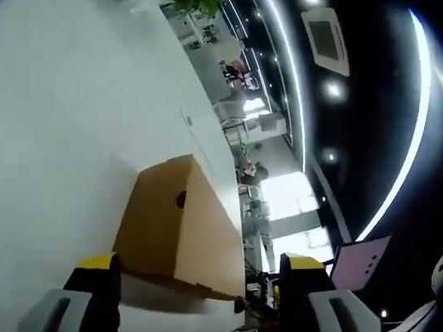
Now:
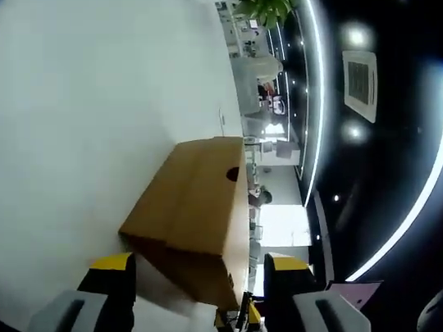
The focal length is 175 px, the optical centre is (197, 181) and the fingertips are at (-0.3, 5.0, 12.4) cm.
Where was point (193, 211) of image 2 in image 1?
[155, 241]
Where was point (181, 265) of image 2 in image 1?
[162, 280]
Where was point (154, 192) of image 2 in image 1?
[128, 224]
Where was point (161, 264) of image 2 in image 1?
[150, 279]
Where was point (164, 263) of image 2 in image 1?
[152, 278]
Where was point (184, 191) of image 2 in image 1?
[147, 223]
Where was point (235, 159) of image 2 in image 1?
[182, 183]
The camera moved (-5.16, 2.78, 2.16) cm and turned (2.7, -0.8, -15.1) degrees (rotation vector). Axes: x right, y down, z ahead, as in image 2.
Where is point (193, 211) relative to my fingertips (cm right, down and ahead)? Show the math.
Match in image 1: (155, 241)
Lens distortion: too large to triangulate
Depth by eye ≈ 13.5 cm
Right of the camera = (x − centre x) × depth / focal length = (193 − 197) × 13.5 / 175 = -0.3 cm
Down from the camera = (y − centre y) × depth / focal length = (211 − 181) × 13.5 / 175 = 2.3 cm
From the fingertips = (right, down, depth) − fingertips = (-0.3, 2.3, 13.5) − (-0.3, 5.0, 12.4) = (0.0, -2.7, 1.1) cm
Would the fingertips close on that exact spot? no
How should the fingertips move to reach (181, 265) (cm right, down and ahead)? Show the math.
Match in image 1: (162, 280)
Lens distortion: too large to triangulate
Depth by eye ≈ 13.8 cm
Right of the camera ≈ -1.3 cm
Down from the camera ≈ 7.2 cm
From the fingertips = (right, down, depth) − fingertips = (-1.3, 7.2, 13.8) − (-0.3, 5.0, 12.4) = (-1.0, 2.2, 1.4) cm
Would the fingertips close on that exact spot? no
